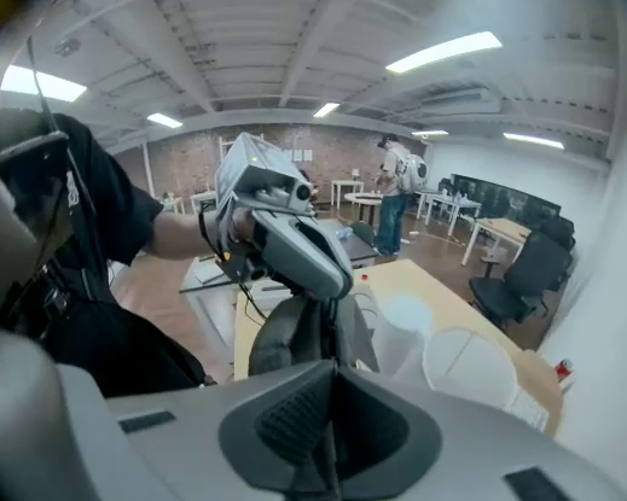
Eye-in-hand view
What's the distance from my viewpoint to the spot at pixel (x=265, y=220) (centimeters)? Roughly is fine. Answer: 16 cm.
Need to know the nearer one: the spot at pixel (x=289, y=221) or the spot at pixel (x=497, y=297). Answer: That would be the spot at pixel (x=289, y=221).
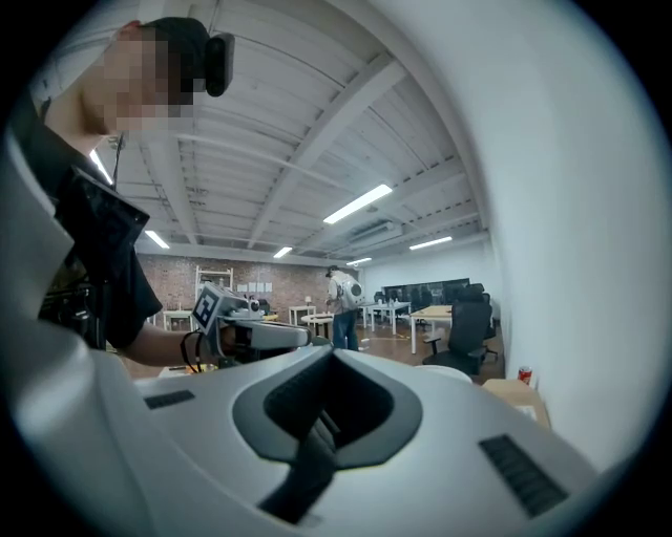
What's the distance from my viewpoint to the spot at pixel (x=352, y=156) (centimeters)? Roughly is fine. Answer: 200 cm.
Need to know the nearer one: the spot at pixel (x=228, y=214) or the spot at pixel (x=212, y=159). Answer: That would be the spot at pixel (x=212, y=159).
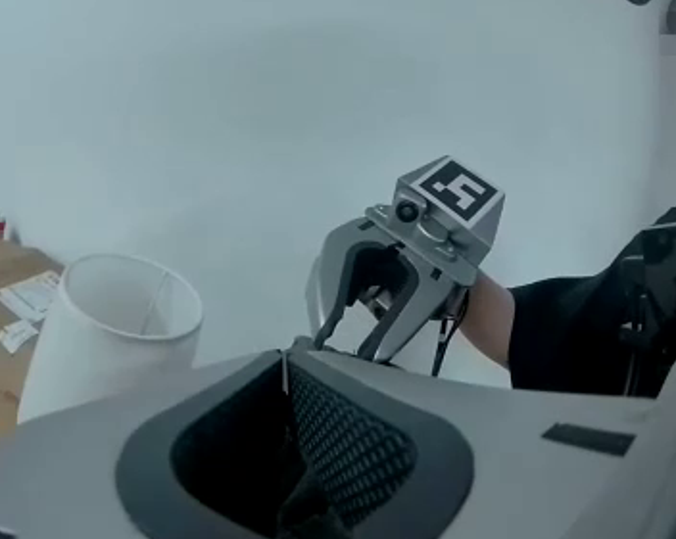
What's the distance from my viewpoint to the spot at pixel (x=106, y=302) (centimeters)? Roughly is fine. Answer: 20 cm.
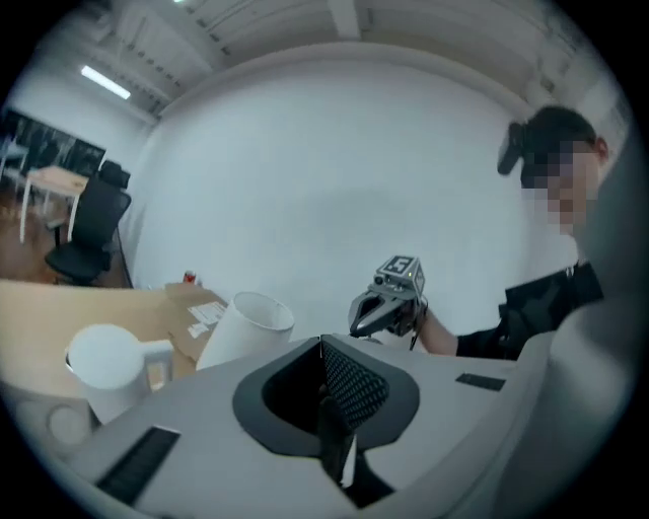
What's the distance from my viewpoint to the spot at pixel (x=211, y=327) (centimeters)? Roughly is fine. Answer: 41 cm.
